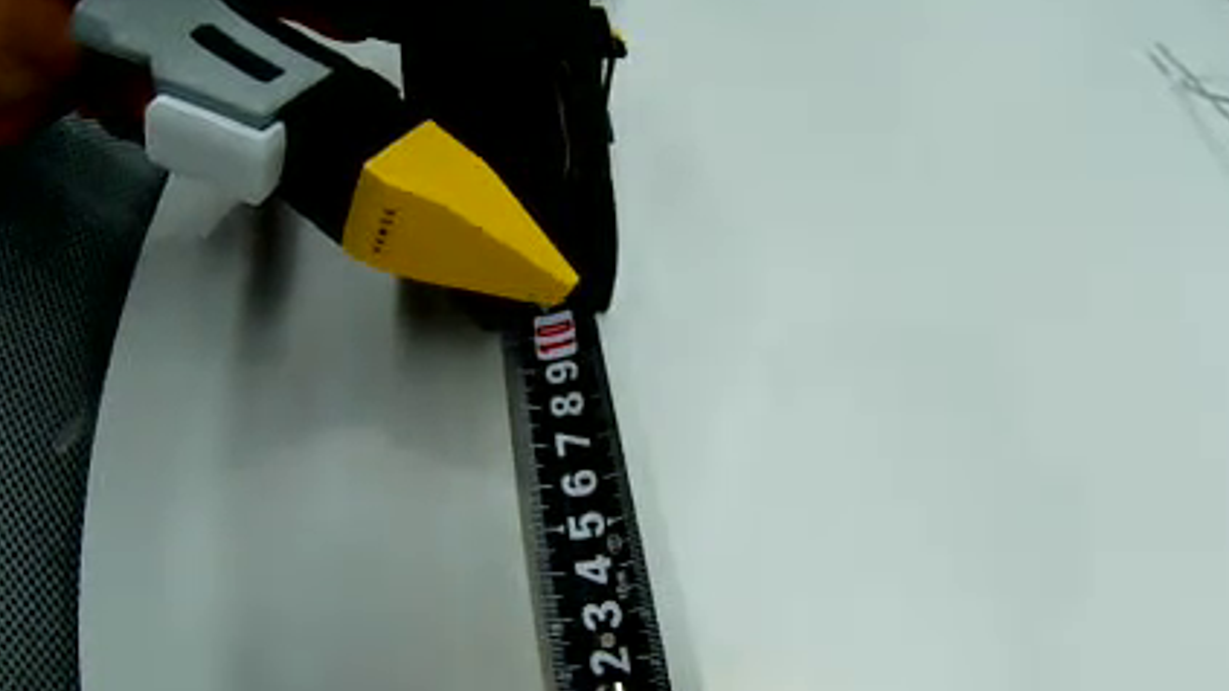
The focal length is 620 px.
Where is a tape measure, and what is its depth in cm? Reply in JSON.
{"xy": [599, 628], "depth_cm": 11.1}
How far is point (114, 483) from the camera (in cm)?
14.9
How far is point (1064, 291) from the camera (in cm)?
16.1
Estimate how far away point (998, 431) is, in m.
0.144
